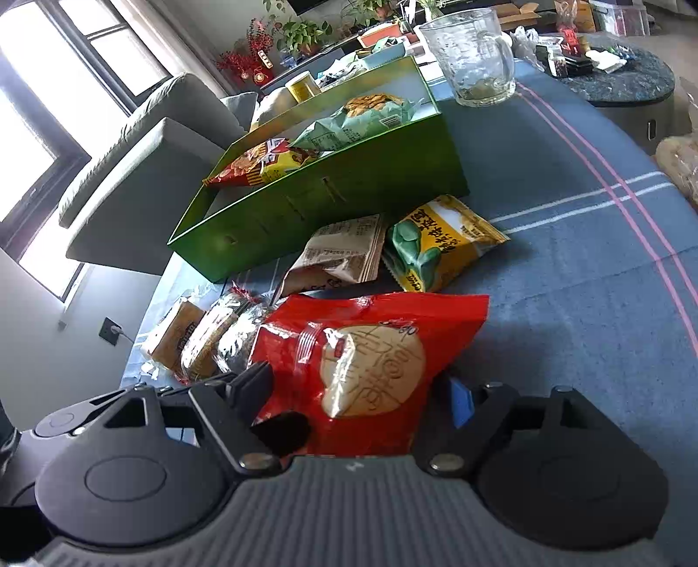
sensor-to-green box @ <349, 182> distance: 22 cm
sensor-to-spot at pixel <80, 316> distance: 87 cm
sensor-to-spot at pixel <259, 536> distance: 4 cm
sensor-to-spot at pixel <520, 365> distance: 14 cm
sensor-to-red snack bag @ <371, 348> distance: 12 cm
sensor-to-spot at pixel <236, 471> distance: 5 cm
